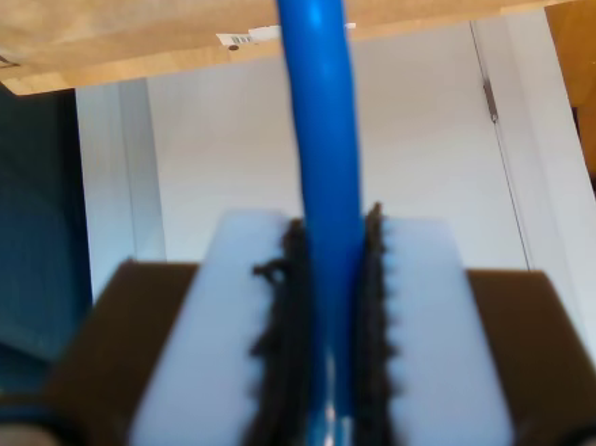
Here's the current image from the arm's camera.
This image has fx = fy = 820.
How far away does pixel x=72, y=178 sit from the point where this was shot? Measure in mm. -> The camera is 1867mm from pixel x=72, y=178.
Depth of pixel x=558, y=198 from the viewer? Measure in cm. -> Pixel x=558, y=198 sits about 185.7cm away.
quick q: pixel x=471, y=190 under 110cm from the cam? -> no
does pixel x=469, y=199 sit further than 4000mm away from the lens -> no
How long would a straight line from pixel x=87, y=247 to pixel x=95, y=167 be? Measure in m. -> Just about 0.196m.
